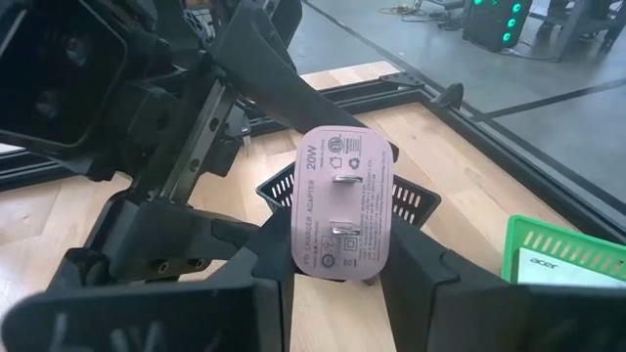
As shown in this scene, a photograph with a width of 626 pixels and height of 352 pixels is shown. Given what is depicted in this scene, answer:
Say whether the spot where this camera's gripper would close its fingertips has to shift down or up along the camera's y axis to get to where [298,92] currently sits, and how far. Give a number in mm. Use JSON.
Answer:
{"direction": "up", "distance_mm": 53}

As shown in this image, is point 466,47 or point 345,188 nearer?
point 345,188

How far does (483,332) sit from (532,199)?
400mm

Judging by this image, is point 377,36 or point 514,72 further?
point 377,36

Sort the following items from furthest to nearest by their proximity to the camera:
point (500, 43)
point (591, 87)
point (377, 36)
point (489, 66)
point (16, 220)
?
point (377, 36) → point (500, 43) → point (489, 66) → point (591, 87) → point (16, 220)

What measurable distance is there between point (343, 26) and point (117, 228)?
13.272ft

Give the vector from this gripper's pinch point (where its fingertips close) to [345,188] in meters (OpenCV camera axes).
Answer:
(-0.001, -0.015, -0.015)

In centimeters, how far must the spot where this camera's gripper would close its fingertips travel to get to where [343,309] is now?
20.7

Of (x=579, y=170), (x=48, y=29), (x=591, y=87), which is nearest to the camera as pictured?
(x=48, y=29)

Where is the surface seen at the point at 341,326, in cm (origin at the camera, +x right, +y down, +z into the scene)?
(2.6, 13.1, 27.6)

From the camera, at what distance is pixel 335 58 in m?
2.968

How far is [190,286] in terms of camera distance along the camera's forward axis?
0.037 meters

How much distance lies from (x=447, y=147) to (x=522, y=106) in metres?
2.298

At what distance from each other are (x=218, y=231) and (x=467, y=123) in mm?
451

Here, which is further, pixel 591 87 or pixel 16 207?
pixel 591 87

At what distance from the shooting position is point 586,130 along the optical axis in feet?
6.632

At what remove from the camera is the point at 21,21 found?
88 mm

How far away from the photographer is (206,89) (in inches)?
5.44

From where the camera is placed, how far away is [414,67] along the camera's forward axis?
284.3 centimetres

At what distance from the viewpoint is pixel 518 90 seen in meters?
2.463

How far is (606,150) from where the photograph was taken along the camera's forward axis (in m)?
1.853

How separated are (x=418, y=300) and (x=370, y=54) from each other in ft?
10.597

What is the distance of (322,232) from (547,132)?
247.2 centimetres

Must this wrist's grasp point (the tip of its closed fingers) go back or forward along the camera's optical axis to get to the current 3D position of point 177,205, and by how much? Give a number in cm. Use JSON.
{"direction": "forward", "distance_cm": 2.2}

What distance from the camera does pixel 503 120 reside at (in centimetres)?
214.7

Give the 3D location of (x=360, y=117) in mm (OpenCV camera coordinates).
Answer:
(82, -98, 537)

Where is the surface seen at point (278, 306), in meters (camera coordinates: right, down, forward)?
(-0.007, 0.027, 0.065)
